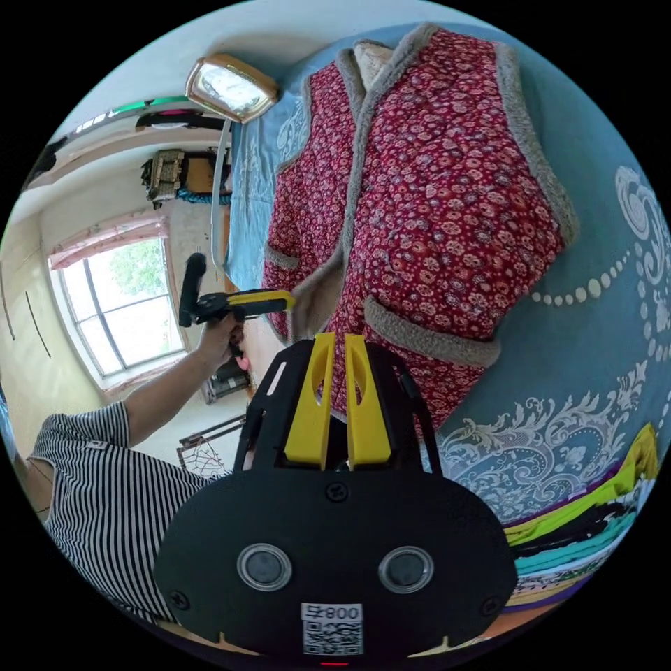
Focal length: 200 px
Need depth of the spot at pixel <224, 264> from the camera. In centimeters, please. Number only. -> 87.2
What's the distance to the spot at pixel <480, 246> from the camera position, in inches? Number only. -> 4.9
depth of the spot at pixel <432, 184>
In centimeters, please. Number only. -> 13.7
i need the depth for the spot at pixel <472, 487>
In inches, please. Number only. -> 8.6
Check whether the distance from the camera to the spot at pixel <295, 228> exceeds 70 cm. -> no
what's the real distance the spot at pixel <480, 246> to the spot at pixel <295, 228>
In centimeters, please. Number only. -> 31.9
